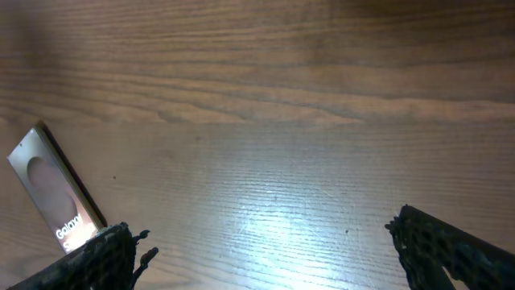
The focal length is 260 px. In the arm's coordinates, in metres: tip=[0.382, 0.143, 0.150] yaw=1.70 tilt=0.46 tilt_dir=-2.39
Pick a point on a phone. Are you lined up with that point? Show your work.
Phone: pixel (70, 214)
Spot straight below the gripper: (302, 171)
Gap right in the image ≈ -0.287 m
Gap up in the image ≈ -0.071 m
Image right, in the arm's axes = (cos(yaw), sin(yaw)) = (cos(1.70), sin(1.70)) = (-0.129, 0.992)
Image up, in the arm's axes = (-sin(yaw), cos(yaw)) = (-0.992, -0.129)
Move = gap right × image right + gap up × image up = -0.287 × (-0.129, 0.992) + (-0.071) × (-0.992, -0.129) = (0.107, -0.276) m
Target = tip + move = (0.382, 0.143) + (0.107, -0.276) = (0.489, -0.133) m
Length of the move = √(0.107² + (-0.276)²) = 0.296 m
Lined up (within 0.02 m)? 0.296 ≥ 0.02, so no
